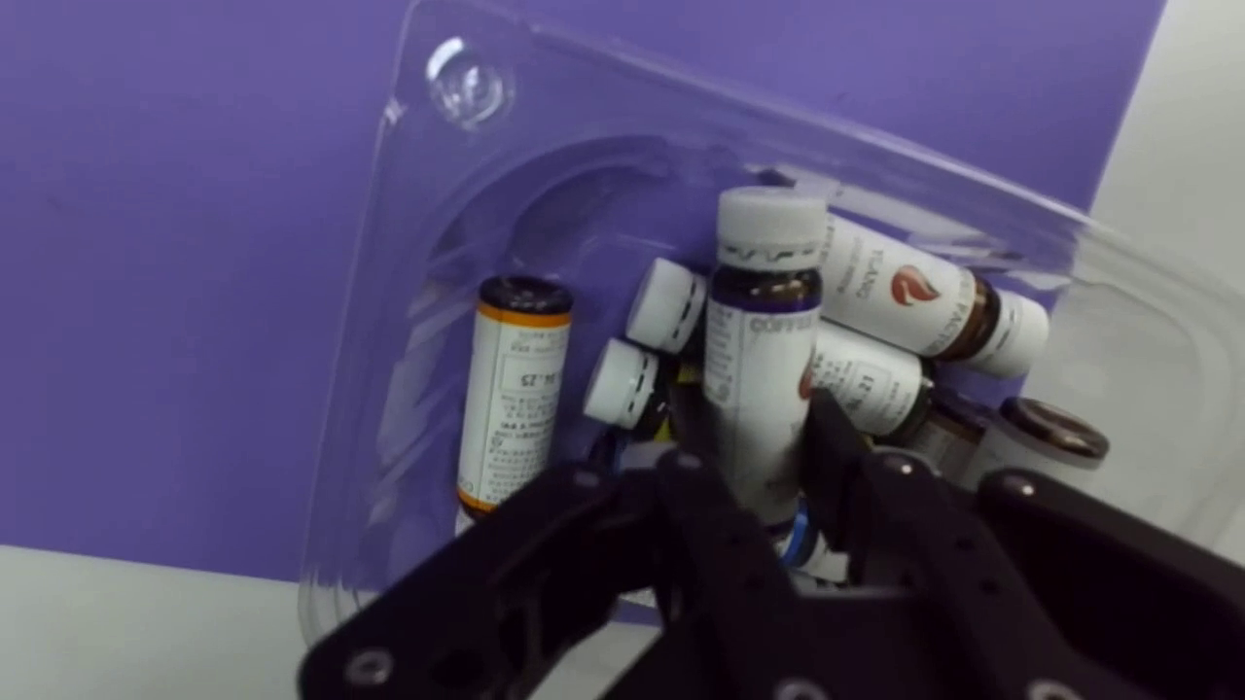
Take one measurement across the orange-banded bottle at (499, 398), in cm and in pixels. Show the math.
True span: about 2.3 cm
Endpoints: (466, 394), (557, 405)
Span in pixels = sqrt((557 - 466)^2 + (405 - 394)^2) = 92 px
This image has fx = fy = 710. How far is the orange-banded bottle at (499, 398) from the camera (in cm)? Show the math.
Depth = focal length * true span / span in pixels = 710 * 2.3 / 92 = 17.7 cm
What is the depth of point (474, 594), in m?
0.09
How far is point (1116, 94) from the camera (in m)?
0.18
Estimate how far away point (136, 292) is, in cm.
19.3
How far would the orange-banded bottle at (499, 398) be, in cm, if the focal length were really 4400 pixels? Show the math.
Depth = focal length * true span / span in pixels = 4400 * 2.3 / 92 = 110.0 cm
